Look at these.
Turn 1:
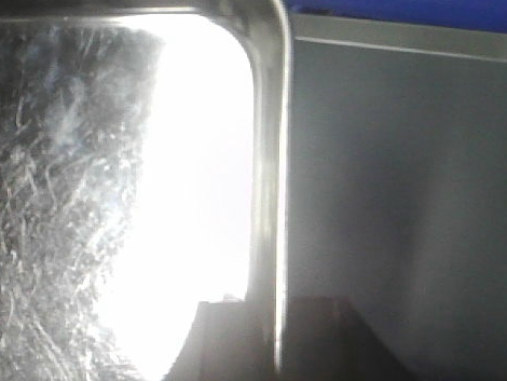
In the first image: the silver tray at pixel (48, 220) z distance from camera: 161 millimetres
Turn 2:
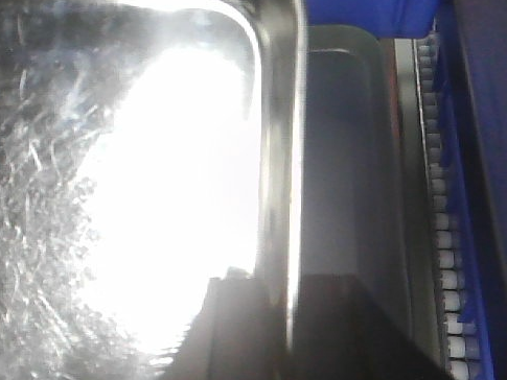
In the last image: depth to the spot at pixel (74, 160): 166 millimetres
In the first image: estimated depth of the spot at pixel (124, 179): 158 millimetres
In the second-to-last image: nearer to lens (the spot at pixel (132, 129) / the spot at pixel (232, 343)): the spot at pixel (232, 343)
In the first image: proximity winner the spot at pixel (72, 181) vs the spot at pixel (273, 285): the spot at pixel (273, 285)
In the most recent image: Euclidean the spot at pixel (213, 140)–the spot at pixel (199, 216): 25 millimetres
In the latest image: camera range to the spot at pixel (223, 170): 163 millimetres
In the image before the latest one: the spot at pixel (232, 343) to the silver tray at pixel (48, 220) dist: 92 millimetres
